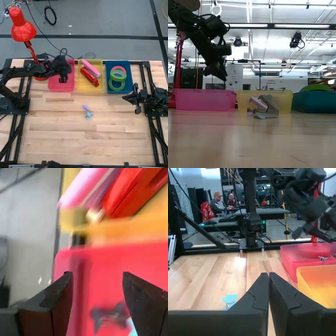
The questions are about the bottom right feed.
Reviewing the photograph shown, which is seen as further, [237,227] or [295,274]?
[237,227]

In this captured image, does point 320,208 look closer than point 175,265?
Yes

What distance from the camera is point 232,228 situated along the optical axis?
1270 millimetres

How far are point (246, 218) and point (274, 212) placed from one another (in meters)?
0.56

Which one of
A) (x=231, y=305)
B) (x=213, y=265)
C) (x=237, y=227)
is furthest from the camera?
(x=237, y=227)

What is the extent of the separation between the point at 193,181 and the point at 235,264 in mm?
5064

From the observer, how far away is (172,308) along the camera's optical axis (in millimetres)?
380

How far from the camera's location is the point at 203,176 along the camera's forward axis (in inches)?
187.48

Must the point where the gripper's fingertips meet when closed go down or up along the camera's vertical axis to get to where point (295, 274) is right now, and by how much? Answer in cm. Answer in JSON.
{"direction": "down", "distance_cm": 4.8}

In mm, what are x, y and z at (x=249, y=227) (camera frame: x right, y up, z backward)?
(-9, 118, -717)

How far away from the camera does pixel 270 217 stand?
3.999 feet

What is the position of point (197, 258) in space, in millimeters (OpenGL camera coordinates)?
(-254, -29, -709)

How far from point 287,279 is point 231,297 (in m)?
0.21

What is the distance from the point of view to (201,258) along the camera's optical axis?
0.71 m

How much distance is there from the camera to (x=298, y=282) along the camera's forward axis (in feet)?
1.30

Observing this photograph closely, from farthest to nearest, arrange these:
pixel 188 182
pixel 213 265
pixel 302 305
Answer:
pixel 188 182, pixel 213 265, pixel 302 305

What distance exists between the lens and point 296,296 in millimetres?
68

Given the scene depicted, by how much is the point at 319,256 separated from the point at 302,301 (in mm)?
618

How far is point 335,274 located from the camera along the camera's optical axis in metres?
0.41

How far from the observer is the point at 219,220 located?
138.6cm

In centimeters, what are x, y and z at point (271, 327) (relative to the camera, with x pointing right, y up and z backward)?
(4.1, -15.3, -30.6)

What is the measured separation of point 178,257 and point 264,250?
16.69 inches

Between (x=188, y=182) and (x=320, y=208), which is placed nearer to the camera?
(x=320, y=208)

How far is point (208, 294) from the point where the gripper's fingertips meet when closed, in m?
0.36

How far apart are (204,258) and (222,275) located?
211 mm

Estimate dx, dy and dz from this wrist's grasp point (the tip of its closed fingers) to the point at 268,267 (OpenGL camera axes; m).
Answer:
(0.052, -0.040, -0.463)

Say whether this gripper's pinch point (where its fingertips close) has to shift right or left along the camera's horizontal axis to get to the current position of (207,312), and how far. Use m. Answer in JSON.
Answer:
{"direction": "left", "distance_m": 0.023}
